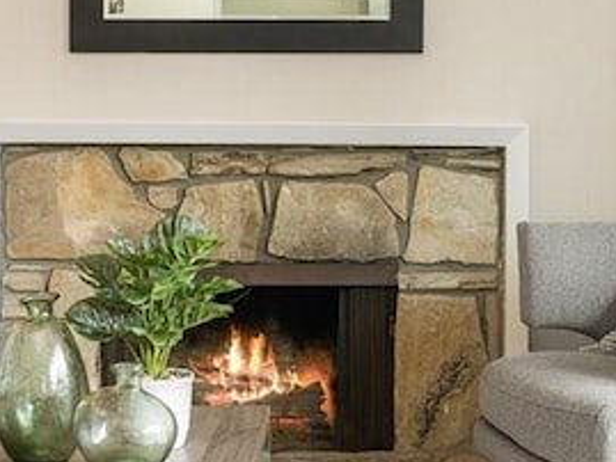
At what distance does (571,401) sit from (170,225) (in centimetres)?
89

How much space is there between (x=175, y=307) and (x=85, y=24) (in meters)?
1.82

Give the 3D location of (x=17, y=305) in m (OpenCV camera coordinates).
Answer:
(-0.88, 0.22, 3.85)

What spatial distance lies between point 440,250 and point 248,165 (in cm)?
63

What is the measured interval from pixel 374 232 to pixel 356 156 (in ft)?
0.77

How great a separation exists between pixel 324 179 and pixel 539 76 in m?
0.72

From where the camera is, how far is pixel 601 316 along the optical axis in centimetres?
306

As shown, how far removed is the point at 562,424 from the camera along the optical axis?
249 cm

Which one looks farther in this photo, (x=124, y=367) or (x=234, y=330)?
(x=234, y=330)

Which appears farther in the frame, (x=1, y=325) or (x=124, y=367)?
(x=1, y=325)

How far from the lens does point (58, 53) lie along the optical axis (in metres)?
3.81

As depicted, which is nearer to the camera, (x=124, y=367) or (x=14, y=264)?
(x=124, y=367)

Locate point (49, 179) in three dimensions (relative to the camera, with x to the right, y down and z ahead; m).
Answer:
(-0.78, -0.16, 3.81)

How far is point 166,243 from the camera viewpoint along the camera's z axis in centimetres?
214

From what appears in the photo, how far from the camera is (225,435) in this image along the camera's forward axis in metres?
2.45

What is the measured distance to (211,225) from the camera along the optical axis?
3.81 meters

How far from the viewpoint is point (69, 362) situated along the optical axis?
222 cm

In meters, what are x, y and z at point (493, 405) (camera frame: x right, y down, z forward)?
(0.41, 0.39, 2.80)

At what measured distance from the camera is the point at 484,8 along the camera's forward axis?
373 cm

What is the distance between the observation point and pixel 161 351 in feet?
7.27

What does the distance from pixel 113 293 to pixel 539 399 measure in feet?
3.03
